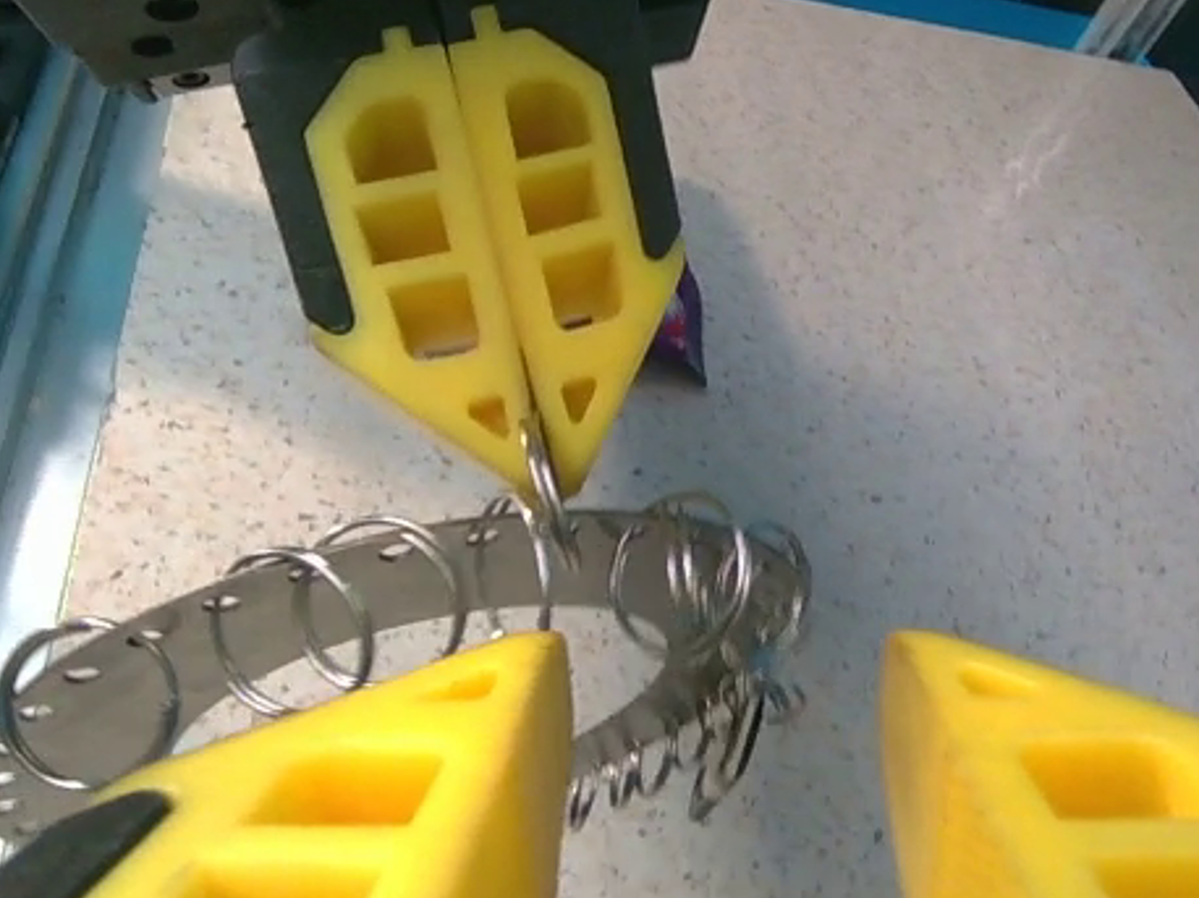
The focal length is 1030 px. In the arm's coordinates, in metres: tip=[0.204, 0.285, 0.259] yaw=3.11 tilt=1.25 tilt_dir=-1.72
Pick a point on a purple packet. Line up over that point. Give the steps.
Purple packet: at (681, 346)
Where the gripper would land: below the picture
Offset right in the picture ≈ 0.062 m
Offset up in the picture ≈ 0.251 m
Picture right, in the arm's axes = (cos(yaw), sin(yaw)) = (cos(3.11), sin(3.11)) = (-1.000, 0.032)
Picture up, in the arm's axes = (-sin(yaw), cos(yaw)) = (-0.032, -1.000)
Move = offset right × picture right + offset up × picture up = 0.062 × (-1.000, 0.032) + 0.251 × (-0.032, -1.000) = (-0.070, -0.249) m
Target = tip + move = (0.204, 0.285) + (-0.070, -0.249) = (0.134, 0.036) m
Distance to move = √((-0.070)² + (-0.249)²) = 0.259 m
Lined up to begin with (within 0.02 m)? 0.259 ≥ 0.02, so no
